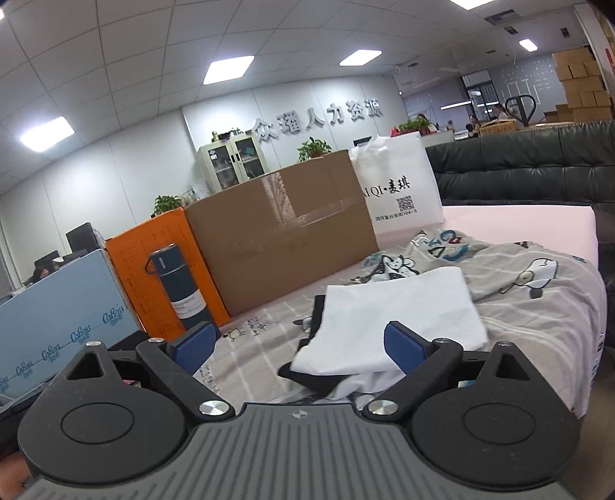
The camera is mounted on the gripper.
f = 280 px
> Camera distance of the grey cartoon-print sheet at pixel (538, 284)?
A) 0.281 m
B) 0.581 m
A
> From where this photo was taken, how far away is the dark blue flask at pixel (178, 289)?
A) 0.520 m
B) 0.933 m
A
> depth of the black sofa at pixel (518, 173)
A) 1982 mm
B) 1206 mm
B
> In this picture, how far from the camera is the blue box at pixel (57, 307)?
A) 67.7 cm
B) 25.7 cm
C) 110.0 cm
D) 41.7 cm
D
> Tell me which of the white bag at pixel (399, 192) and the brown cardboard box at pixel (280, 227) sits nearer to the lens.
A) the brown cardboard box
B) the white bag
A
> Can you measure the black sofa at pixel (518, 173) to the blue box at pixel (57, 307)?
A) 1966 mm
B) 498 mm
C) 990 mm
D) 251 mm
A
